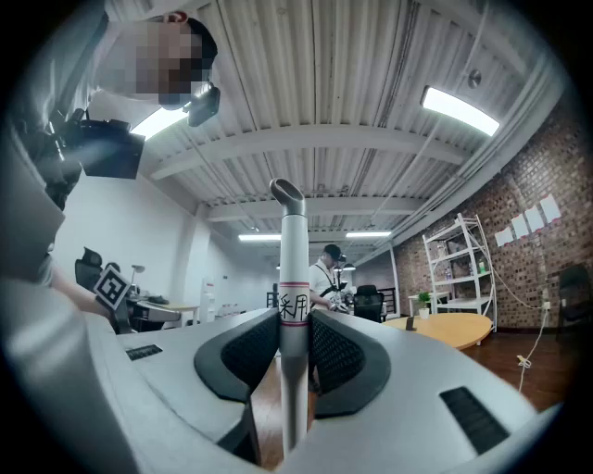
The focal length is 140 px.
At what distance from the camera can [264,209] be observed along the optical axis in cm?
347.4

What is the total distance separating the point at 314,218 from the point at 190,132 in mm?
3826

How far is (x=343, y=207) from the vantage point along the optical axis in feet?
10.649

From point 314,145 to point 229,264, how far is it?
4.838 m

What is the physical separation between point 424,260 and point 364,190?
2.904 metres

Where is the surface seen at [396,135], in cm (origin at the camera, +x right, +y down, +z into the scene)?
(146.9, -146.7, 154.2)

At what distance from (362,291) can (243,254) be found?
504.4 centimetres

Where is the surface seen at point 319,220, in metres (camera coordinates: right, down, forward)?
(0.764, -0.480, 4.579)

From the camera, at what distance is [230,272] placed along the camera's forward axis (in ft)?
16.225

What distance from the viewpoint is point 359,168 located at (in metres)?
2.456

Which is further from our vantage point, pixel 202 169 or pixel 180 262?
pixel 180 262

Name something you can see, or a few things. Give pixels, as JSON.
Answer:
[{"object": "pale broom pole", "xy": [293, 278]}]

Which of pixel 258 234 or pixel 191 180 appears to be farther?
pixel 258 234

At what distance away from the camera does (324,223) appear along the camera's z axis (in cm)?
477.6

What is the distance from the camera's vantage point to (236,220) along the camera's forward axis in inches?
177.95

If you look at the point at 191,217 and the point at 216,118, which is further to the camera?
the point at 191,217

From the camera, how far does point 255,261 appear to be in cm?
650.7

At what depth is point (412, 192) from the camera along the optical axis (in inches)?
114.67
